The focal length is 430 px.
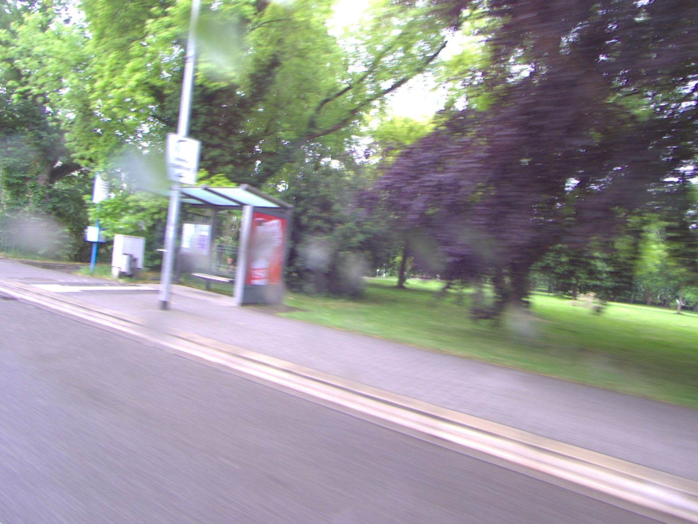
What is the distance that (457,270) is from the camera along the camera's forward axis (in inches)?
322

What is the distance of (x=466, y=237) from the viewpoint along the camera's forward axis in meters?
7.47

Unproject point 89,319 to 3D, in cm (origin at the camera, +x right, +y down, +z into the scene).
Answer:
(-475, 103, 811)

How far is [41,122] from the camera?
1929 centimetres

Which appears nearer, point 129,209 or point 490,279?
point 490,279

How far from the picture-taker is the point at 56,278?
43.2 feet

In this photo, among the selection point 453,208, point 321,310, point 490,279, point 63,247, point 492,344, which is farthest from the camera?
point 63,247

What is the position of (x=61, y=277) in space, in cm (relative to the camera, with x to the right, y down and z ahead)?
(-883, 46, 1371)

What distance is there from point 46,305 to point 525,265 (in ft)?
32.7

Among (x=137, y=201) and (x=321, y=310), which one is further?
(x=137, y=201)

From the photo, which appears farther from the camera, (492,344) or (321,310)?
(321,310)

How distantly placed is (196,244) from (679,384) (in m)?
13.1

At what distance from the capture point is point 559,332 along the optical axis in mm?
13877

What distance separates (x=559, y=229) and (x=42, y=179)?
21145mm

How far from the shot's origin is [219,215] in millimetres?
14221

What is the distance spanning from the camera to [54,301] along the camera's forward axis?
9.08 metres

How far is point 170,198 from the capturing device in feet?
43.4

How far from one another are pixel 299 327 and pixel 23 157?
1805cm

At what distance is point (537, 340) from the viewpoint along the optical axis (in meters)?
11.3

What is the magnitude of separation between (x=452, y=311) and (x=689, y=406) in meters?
11.0

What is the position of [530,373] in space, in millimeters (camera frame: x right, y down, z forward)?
(2839, 1670, 6543)

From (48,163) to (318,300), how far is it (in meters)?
14.4

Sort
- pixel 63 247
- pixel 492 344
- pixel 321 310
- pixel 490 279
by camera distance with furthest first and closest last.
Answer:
1. pixel 63 247
2. pixel 321 310
3. pixel 490 279
4. pixel 492 344
